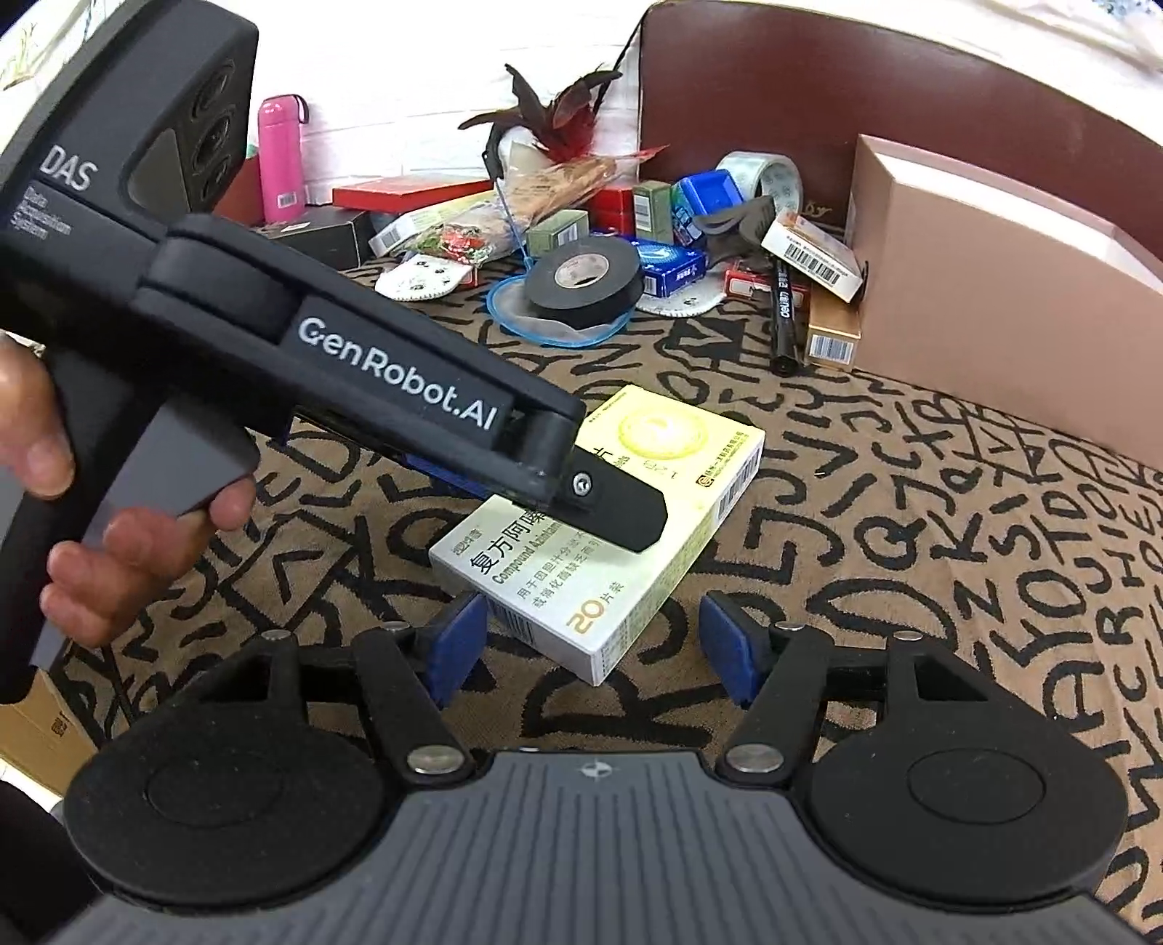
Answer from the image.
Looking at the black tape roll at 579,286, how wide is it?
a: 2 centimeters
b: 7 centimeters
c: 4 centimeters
b
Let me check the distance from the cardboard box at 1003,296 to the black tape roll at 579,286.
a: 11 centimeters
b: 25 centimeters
b
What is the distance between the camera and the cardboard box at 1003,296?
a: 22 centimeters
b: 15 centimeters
a
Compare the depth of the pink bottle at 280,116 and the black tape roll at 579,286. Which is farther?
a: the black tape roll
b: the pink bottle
b
